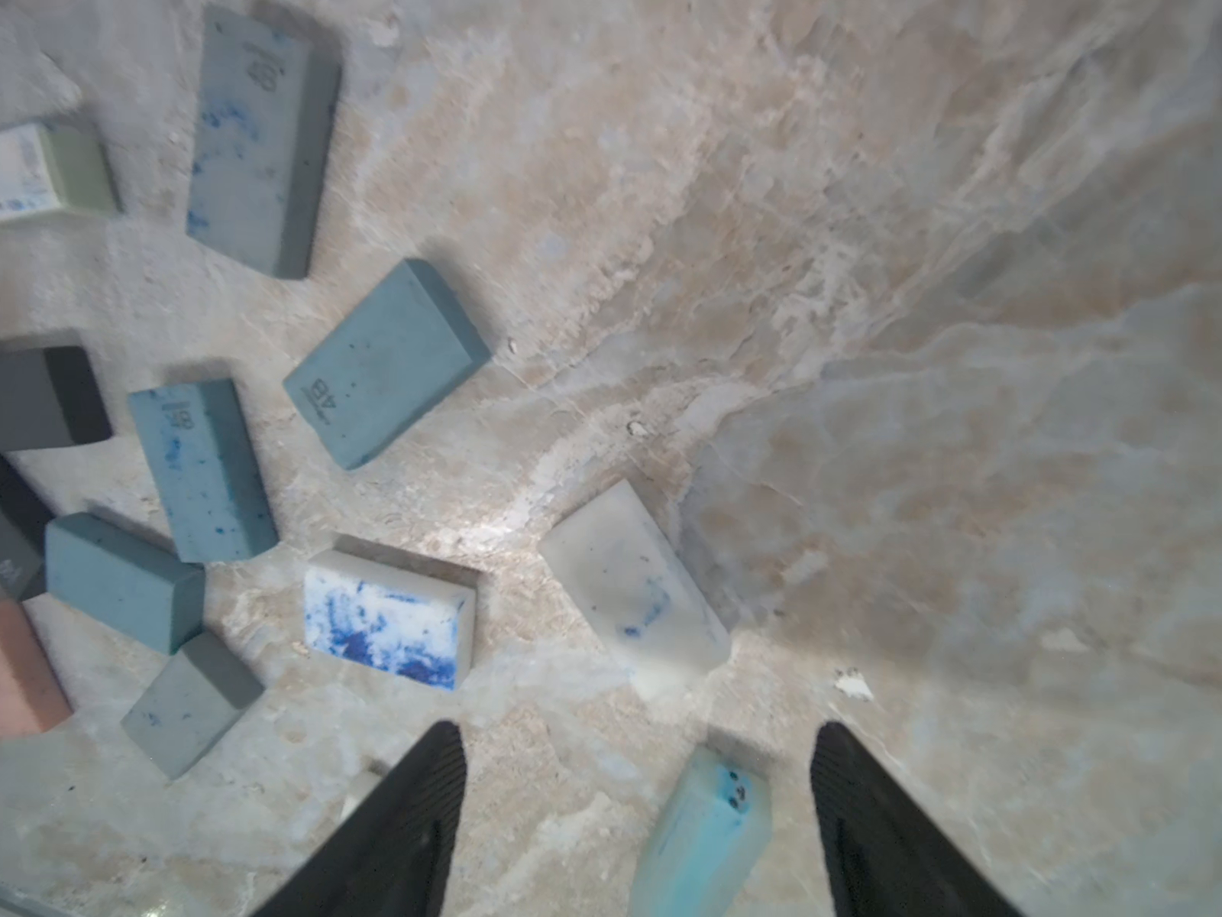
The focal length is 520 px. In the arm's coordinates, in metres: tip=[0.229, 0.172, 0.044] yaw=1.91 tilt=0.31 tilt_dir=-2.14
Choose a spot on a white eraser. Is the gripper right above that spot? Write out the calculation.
White eraser: pixel (632, 587)
Going straight down, the gripper lands at: (666, 672)
Gap right in the image ≈ -0.008 m
Gap up in the image ≈ 0.019 m
Image right, in the arm's axes = (cos(yaw), sin(yaw)) = (cos(1.91), sin(1.91)) = (-0.333, 0.943)
Image up, in the arm's axes = (-sin(yaw), cos(yaw)) = (-0.943, -0.333)
Move = gap right × image right + gap up × image up = -0.008 × (-0.333, 0.943) + 0.019 × (-0.943, -0.333) = (-0.015, -0.014) m
New position = tip + move = (0.229, 0.172) + (-0.015, -0.014) = (0.214, 0.158) m
Distance to move = √((-0.015)² + (-0.014)²) = 0.021 m
Lined up (within 0.02 m)? 0.021 ≥ 0.02, so no
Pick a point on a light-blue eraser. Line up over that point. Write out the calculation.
Light-blue eraser: pixel (704, 834)
Going straight down, the gripper lands at: (666, 672)
Gap right in the image ≈ 0.010 m
Gap up in the image ≈ -0.038 m
Image right, in the arm's axes = (cos(yaw), sin(yaw)) = (cos(1.91), sin(1.91)) = (-0.333, 0.943)
Image up, in the arm's axes = (-sin(yaw), cos(yaw)) = (-0.943, -0.333)
Move = gap right × image right + gap up × image up = 0.010 × (-0.333, 0.943) + (-0.038) × (-0.943, -0.333) = (0.033, 0.022) m
New position = tip + move = (0.229, 0.172) + (0.033, 0.022) = (0.262, 0.194) m
Distance to move = √(0.033² + 0.022²) = 0.040 m
Lined up to begin with (within 0.02 m)? 0.040 ≥ 0.02, so no
